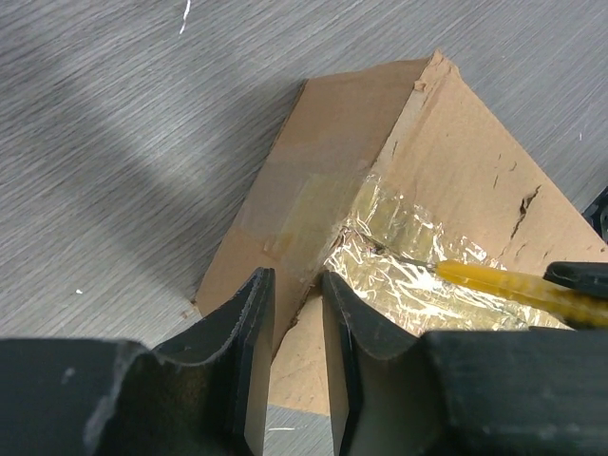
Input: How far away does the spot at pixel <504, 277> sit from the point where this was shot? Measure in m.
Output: 0.122 metres
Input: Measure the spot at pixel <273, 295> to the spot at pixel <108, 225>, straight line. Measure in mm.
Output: 118 millimetres
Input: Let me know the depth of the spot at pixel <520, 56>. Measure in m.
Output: 0.328 metres
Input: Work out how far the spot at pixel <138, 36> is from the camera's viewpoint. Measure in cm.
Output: 18.7 centimetres
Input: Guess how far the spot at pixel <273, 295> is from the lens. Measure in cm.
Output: 13.7 centimetres
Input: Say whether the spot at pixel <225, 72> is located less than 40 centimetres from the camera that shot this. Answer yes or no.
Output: yes
